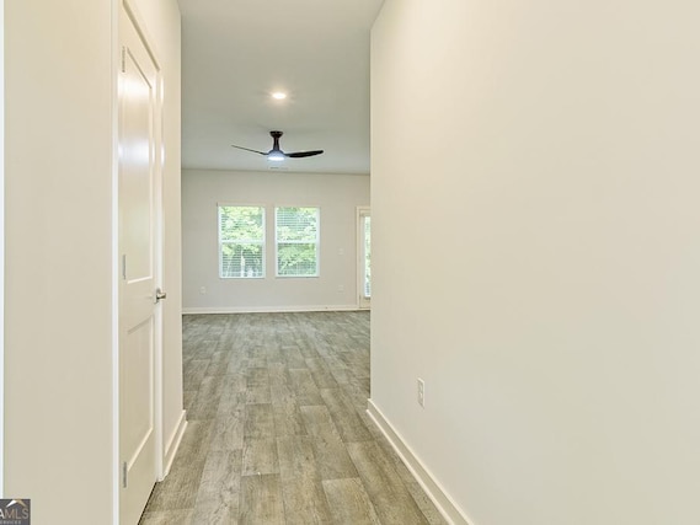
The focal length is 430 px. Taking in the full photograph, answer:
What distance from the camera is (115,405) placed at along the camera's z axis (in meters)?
1.45

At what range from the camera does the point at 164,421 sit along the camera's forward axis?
7.14 ft

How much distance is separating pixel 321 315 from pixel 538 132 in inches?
266

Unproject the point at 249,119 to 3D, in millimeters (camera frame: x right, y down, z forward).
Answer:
(-1186, -1673, 5023)

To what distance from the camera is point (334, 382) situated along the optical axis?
3.75 meters

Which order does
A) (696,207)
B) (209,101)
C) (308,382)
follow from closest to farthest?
(696,207) → (308,382) → (209,101)

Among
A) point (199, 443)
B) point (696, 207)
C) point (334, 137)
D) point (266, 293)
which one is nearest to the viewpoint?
point (696, 207)

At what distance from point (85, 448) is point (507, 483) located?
1285 mm

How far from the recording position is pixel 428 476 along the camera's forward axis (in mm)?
1998

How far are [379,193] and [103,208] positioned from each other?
71.5 inches

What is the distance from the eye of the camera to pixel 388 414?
8.77 ft

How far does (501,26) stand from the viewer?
141 cm

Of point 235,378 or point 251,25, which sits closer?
point 251,25

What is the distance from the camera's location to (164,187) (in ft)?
7.31

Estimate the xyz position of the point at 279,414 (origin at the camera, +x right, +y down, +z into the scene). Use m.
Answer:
(-0.49, 1.06, 2.97)

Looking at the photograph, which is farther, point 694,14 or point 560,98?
point 560,98

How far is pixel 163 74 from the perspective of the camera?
2.23 m

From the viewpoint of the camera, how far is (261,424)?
2.80m

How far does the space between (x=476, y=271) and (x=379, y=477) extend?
1.23 metres

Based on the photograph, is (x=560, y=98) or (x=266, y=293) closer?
(x=560, y=98)

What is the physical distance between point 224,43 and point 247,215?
16.4 feet

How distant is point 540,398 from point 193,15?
9.85 ft

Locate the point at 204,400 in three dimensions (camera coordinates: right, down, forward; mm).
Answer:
(-1105, 1048, 3252)
